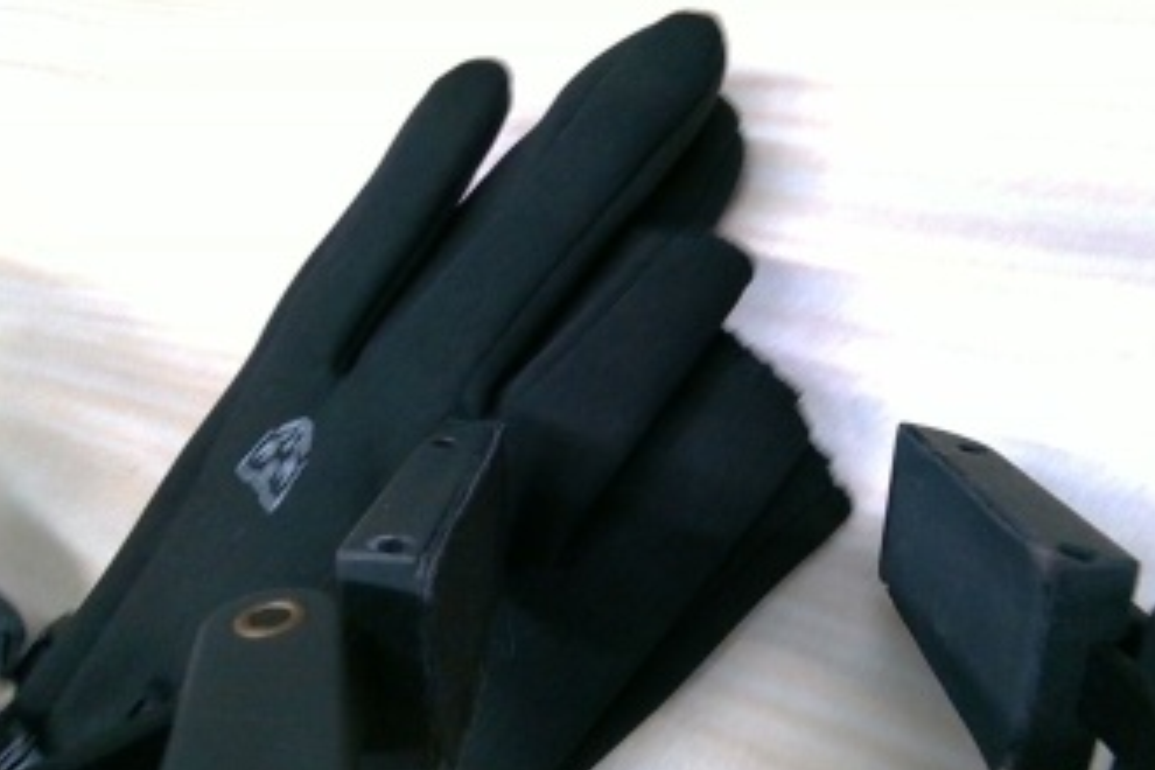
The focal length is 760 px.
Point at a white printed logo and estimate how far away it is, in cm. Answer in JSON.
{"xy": [271, 467], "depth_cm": 13.4}
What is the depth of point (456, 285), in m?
0.129
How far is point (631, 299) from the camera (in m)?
0.114
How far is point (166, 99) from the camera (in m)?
0.220
